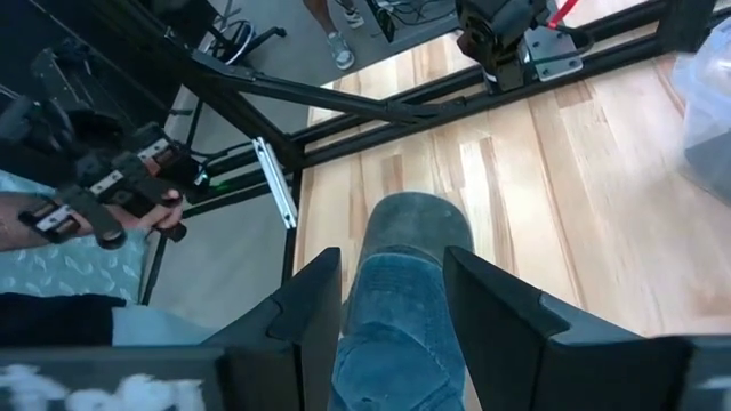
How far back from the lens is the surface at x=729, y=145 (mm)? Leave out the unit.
282
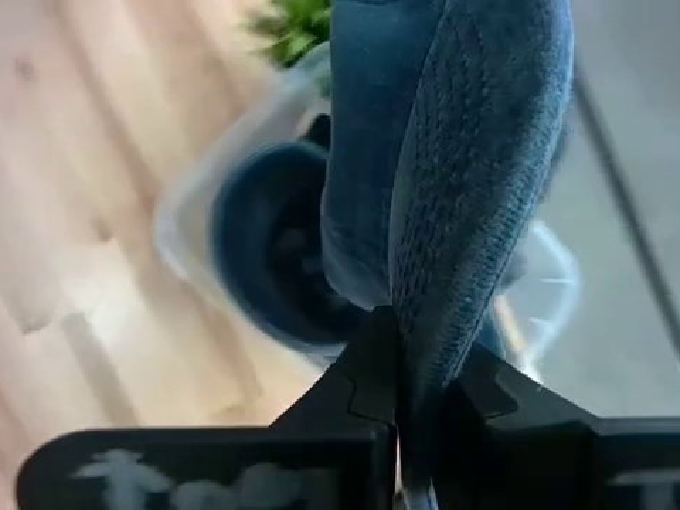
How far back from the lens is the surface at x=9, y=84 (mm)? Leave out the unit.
385
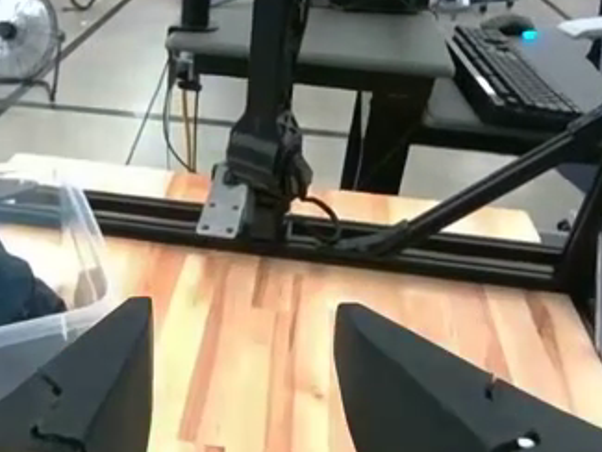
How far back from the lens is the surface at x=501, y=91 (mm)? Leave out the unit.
1012
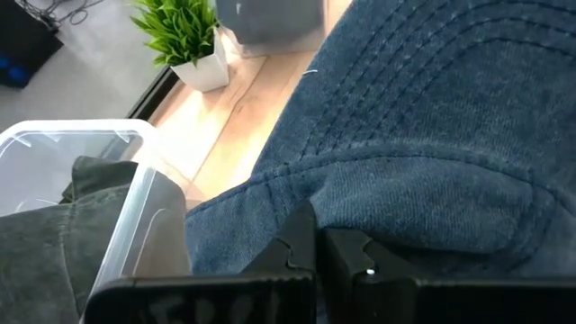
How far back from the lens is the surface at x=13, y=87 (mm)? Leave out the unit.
2126
